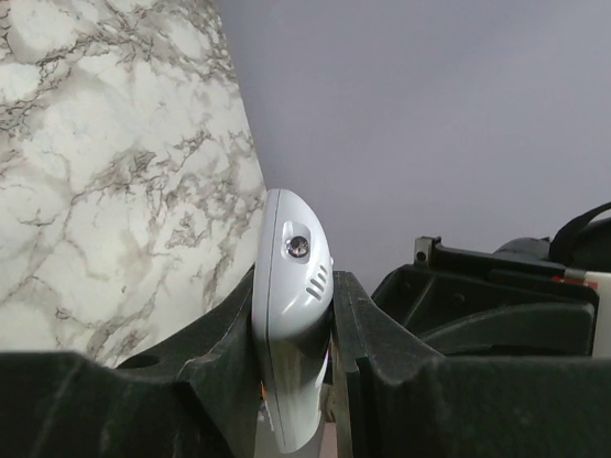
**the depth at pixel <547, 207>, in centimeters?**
Close to 71.8 cm.

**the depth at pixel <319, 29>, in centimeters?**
Close to 68.5 cm.

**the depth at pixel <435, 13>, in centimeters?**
Close to 64.4 cm.

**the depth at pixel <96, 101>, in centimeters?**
Close to 39.4 cm.

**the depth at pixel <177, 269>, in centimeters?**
Close to 48.0 cm.

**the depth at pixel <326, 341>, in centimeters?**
Close to 12.4 cm.

